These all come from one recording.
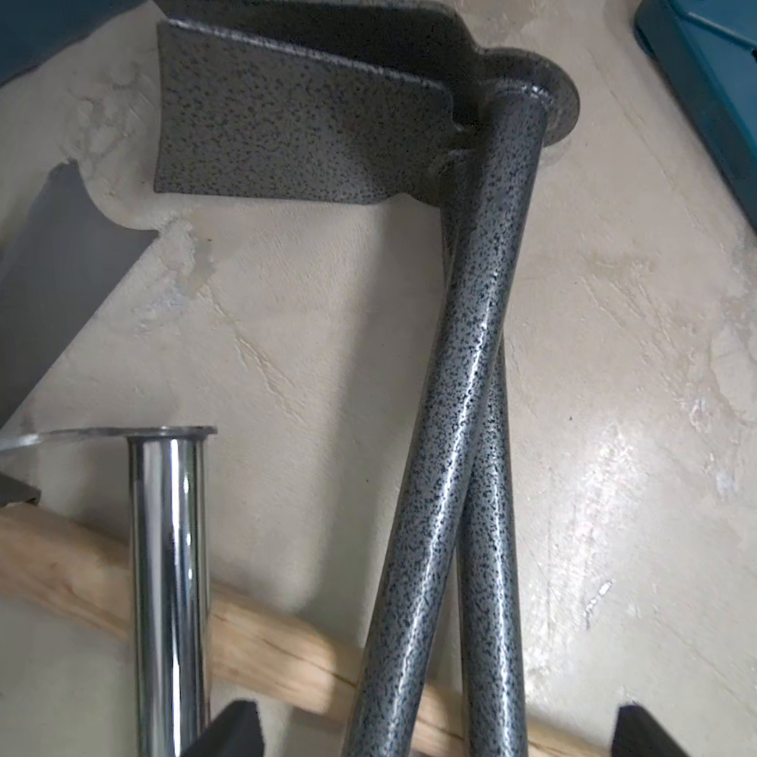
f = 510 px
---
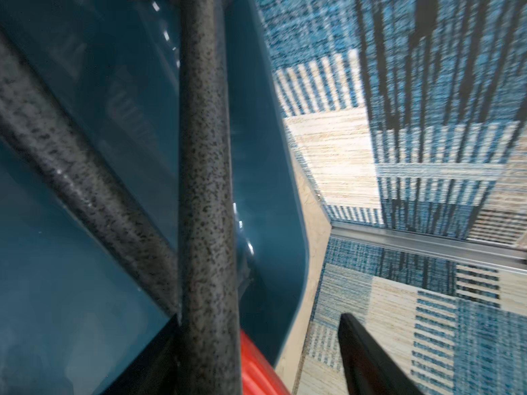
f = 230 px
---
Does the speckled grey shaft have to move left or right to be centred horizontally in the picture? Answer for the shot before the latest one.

left

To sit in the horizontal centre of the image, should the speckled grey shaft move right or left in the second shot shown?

right

